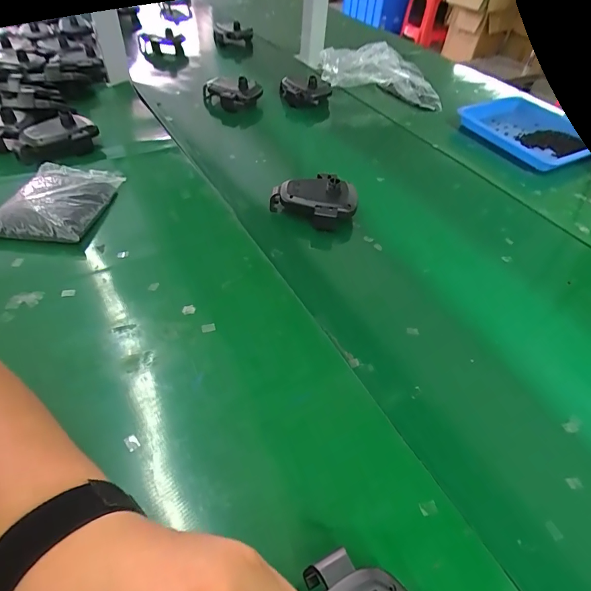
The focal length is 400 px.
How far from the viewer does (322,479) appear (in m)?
0.308

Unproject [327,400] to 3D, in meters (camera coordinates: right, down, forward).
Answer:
(0.028, 0.092, 0.349)

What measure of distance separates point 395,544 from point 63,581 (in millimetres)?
214

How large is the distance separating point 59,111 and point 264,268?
0.397 metres

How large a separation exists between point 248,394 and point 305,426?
0.191 ft

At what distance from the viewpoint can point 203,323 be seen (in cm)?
40.0

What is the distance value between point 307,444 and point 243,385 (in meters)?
0.077

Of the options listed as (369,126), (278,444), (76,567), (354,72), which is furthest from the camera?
(369,126)

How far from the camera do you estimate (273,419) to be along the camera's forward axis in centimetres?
33.8

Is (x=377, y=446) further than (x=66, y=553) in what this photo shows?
Yes

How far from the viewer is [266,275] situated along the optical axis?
0.441 meters

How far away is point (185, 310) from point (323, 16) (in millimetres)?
859

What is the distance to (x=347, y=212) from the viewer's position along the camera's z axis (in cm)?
53.0

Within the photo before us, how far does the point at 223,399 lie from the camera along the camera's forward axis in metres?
0.346

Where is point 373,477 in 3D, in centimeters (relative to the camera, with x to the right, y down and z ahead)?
(6.0, 14.0, 30.9)

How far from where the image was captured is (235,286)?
43.8cm

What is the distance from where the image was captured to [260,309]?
1.344 feet

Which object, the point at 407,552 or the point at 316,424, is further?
the point at 316,424

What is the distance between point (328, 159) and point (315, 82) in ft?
0.738

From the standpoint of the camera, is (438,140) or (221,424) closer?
(221,424)

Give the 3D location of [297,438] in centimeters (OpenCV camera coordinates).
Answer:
(0.2, 11.8, 32.8)

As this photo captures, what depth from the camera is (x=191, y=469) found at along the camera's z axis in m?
0.307

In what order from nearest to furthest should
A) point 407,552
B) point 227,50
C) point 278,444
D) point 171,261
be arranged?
point 407,552 < point 278,444 < point 171,261 < point 227,50
